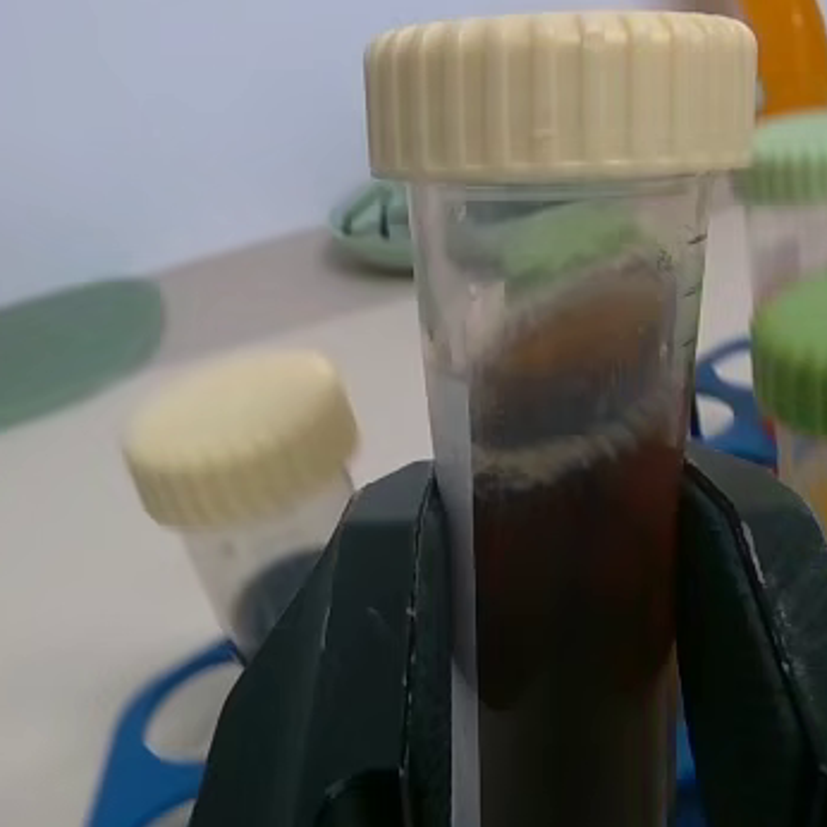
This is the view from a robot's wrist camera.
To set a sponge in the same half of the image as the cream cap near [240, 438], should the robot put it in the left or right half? left
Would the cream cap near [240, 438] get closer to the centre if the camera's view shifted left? yes
